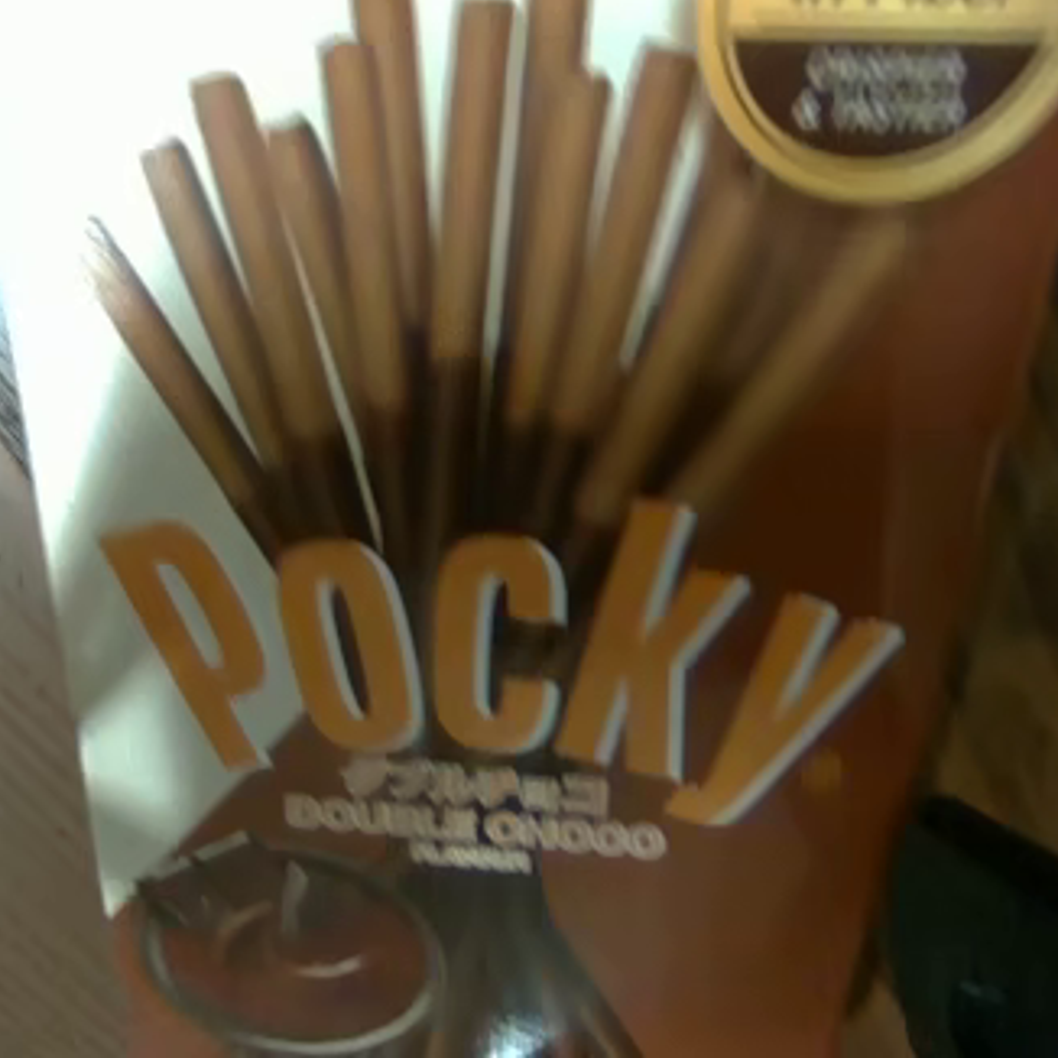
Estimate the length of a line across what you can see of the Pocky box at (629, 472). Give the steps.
Actual size ≈ 7.4 cm
Edges: (37, 472), (988, 472)
Size in pixels = 988 − 37 = 951 px
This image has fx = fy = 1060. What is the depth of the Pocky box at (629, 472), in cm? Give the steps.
Distance from the camera = focal length × actual size / size in pixels = 1060 × 7.4 / 951 = 8.2 cm
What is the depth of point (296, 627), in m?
0.09
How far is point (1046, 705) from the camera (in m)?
0.12
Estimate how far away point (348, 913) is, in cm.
10.5
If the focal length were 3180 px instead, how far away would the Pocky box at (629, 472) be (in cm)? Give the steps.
Distance from the camera = focal length × actual size / size in pixels = 3180 × 7.4 / 951 = 24.7 cm
